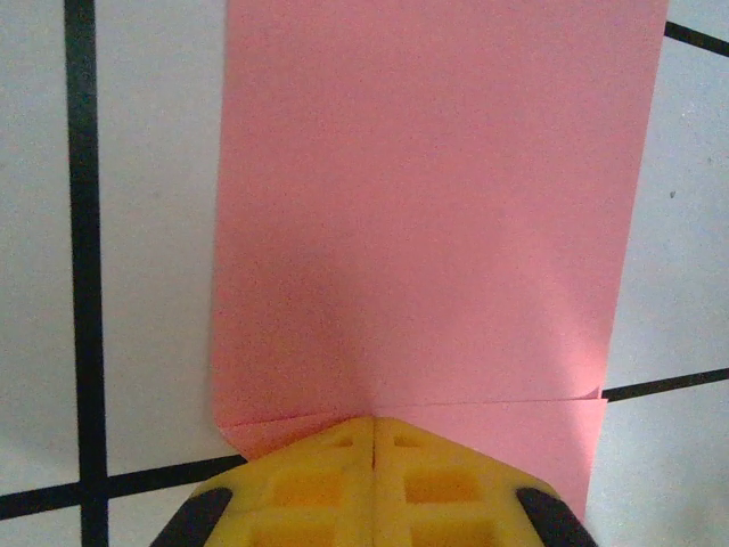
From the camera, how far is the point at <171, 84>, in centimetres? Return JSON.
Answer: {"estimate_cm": 7.2}
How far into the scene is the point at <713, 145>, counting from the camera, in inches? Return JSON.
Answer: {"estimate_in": 5.2}
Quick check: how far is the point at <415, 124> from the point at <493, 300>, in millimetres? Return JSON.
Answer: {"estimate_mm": 43}
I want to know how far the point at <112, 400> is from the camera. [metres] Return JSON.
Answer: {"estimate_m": 0.073}
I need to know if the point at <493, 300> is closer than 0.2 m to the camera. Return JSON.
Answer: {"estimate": true}
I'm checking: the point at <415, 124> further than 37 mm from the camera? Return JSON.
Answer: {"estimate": true}
